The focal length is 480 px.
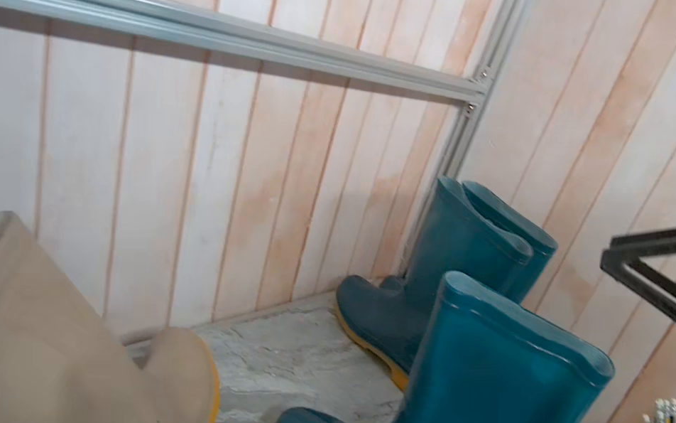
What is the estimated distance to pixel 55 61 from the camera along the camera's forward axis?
0.470 metres

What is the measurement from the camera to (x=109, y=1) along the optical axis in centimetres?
43.5

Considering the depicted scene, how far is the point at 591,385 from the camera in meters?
0.360

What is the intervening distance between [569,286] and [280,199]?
19.10 inches

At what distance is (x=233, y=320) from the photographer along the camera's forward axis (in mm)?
700

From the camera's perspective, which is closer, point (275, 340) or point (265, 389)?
point (265, 389)

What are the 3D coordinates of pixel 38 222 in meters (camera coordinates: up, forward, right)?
(-0.009, 0.526, -0.286)

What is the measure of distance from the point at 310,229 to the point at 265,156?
0.152 meters

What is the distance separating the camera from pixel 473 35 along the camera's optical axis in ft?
2.511

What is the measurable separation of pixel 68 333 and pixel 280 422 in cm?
24.2

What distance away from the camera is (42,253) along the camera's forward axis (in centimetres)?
37.5

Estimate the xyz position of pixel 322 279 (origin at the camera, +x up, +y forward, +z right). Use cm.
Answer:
(-10.9, 82.5, -1.9)

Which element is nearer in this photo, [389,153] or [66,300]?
[66,300]

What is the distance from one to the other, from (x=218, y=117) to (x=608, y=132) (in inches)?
22.12

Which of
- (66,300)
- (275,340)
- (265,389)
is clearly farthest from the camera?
(275,340)

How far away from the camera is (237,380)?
0.605 meters

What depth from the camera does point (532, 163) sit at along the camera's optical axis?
0.776 m

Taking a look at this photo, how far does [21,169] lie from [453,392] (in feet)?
1.442

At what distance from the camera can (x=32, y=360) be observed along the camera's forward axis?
1.074ft

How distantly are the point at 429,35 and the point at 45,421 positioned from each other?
621mm

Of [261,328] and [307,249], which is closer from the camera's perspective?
[261,328]

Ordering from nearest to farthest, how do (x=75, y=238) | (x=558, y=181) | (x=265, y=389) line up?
(x=75, y=238), (x=265, y=389), (x=558, y=181)

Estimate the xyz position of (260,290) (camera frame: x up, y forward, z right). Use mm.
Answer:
(-111, 747, -109)
